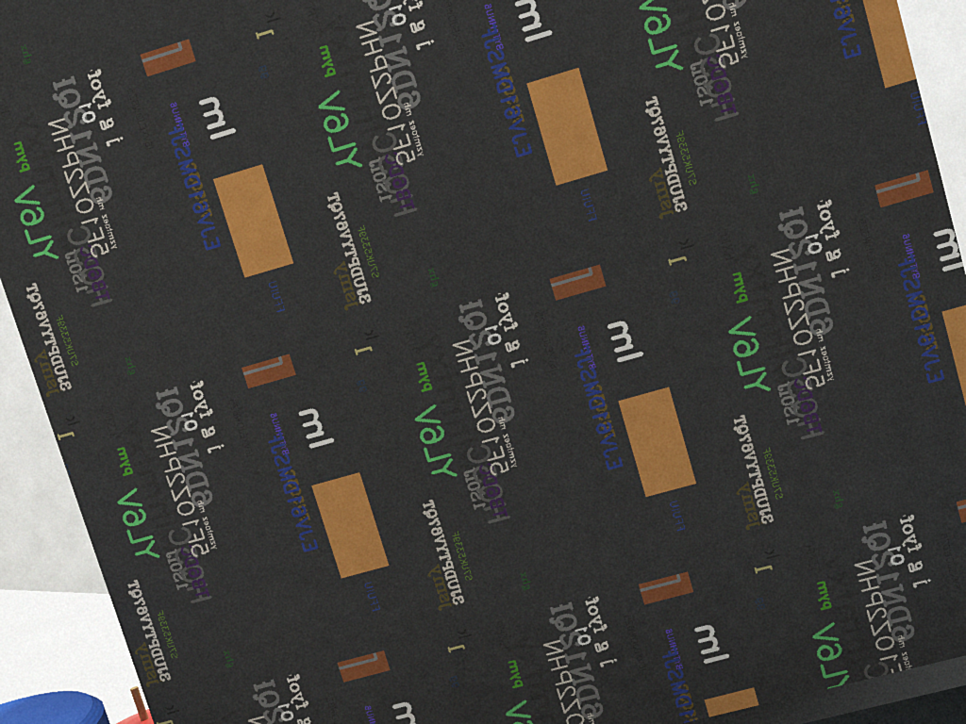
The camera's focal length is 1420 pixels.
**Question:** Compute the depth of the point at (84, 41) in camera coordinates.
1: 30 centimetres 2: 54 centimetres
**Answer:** 1

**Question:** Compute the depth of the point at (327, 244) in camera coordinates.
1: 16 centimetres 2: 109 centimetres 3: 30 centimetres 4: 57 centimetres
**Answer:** 3

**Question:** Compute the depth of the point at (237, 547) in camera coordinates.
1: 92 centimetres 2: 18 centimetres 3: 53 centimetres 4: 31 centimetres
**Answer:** 4

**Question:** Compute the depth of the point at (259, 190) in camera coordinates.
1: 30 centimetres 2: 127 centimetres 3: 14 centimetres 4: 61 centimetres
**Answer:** 1

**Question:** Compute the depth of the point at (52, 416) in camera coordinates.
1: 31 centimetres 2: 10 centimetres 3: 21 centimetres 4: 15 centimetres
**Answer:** 1

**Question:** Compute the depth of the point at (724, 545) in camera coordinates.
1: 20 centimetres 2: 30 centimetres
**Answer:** 2

